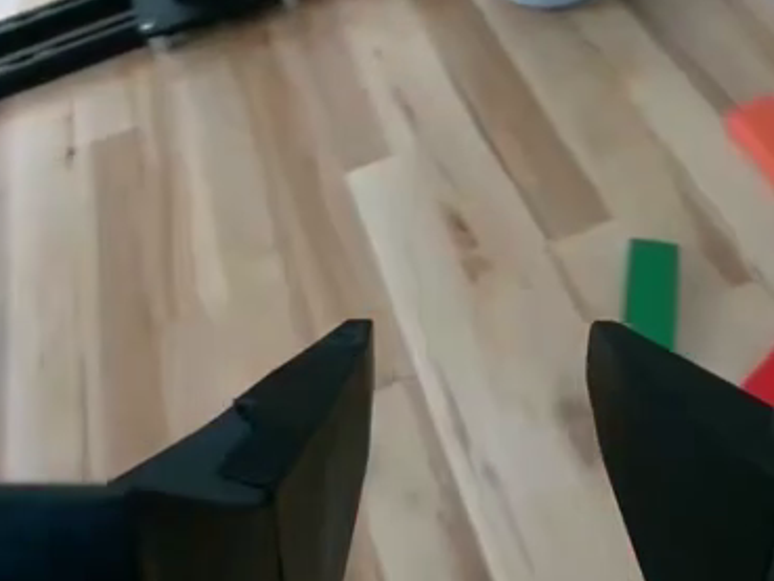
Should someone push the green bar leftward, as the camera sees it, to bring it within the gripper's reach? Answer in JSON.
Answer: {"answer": "yes"}
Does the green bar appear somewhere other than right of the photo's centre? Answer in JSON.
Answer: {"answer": "no"}
